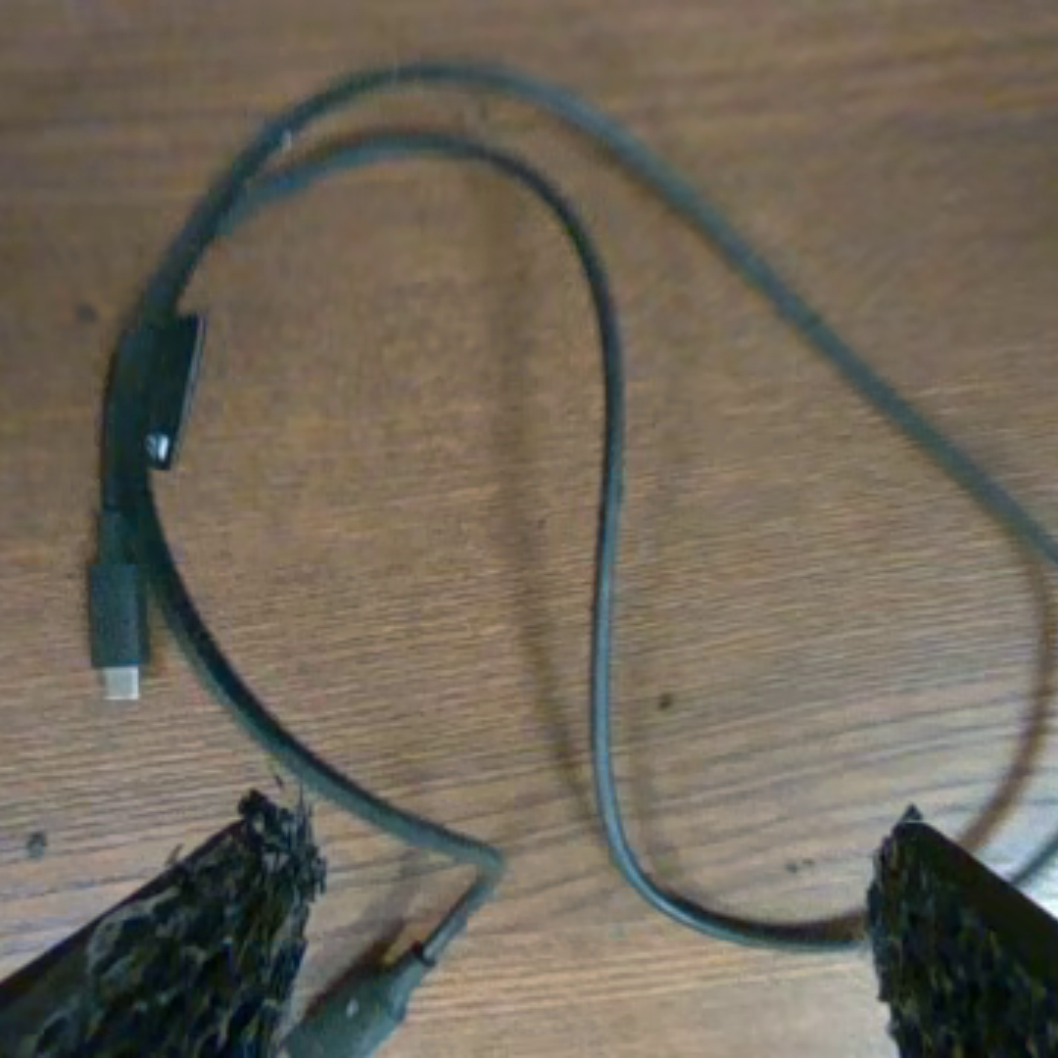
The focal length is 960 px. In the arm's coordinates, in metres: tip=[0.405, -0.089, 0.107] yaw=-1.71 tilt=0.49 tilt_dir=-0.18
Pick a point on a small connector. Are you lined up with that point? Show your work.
Small connector: at (357, 1015)
Where the gripper would land: (595, 704)
Offset right in the image ≈ -0.051 m
Offset up in the image ≈ -0.068 m
Image right, in the arm's axes = (cos(yaw), sin(yaw)) = (cos(-1.71), sin(-1.71)) = (-0.139, -0.990)
Image up, in the arm's axes = (-sin(yaw), cos(yaw)) = (0.990, -0.139)
Move = offset right × image right + offset up × image up = -0.051 × (-0.139, -0.990) + (-0.068) × (0.990, -0.139) = (-0.060, 0.060) m
Goal = tip + move = (0.405, -0.089) + (-0.060, 0.060) = (0.345, -0.029) m
Length of the move = √((-0.060)² + 0.060²) = 0.085 m
Lined up (within 0.02 m)? 0.085 ≥ 0.02, so no
